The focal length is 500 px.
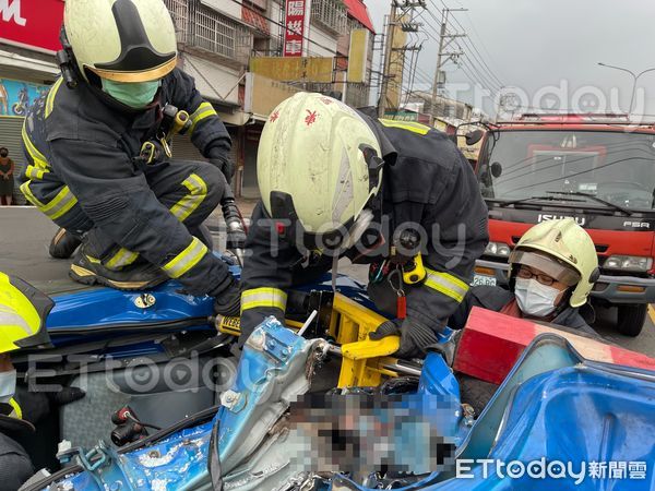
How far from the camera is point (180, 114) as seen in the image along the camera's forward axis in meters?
2.48

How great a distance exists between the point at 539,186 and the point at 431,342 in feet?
11.8

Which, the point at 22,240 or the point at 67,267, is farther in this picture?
the point at 22,240

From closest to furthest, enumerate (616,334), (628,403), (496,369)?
(628,403) < (496,369) < (616,334)

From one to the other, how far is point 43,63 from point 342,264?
8116mm

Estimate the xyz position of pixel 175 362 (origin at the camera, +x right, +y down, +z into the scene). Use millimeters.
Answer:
(-653, 503, 2162)

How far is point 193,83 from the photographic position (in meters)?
2.69

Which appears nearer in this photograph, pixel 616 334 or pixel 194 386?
pixel 194 386

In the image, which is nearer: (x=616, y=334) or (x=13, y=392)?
(x=13, y=392)

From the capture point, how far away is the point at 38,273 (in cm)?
264

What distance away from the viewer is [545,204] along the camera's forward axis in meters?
4.54

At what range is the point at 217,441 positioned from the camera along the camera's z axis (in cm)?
119

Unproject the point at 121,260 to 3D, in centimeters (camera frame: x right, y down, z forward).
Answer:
(-87, 6, 214)

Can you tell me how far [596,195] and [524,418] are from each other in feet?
14.1

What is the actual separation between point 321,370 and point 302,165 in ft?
2.49

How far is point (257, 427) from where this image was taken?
120 cm

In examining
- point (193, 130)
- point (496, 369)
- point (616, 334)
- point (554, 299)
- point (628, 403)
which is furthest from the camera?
point (616, 334)

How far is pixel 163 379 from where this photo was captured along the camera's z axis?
6.97ft

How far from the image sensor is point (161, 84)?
2.16 meters

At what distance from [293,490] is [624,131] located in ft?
16.2

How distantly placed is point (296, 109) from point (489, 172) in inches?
156

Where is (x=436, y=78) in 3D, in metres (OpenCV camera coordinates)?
(5.96, -9.19, 27.66)

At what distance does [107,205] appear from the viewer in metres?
1.91
